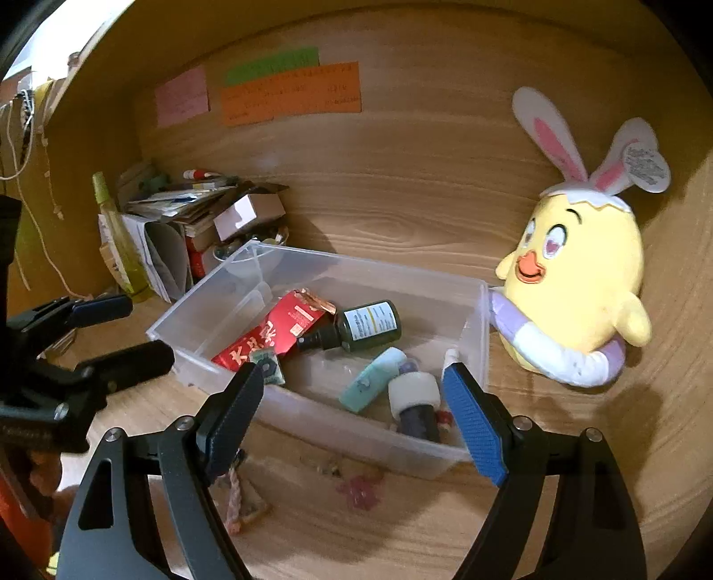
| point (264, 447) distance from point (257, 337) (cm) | 11.8 |
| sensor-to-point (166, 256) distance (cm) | 31.1 |
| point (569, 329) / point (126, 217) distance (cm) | 51.4 |
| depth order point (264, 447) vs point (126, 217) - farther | point (126, 217) |
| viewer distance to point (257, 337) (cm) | 27.4 |
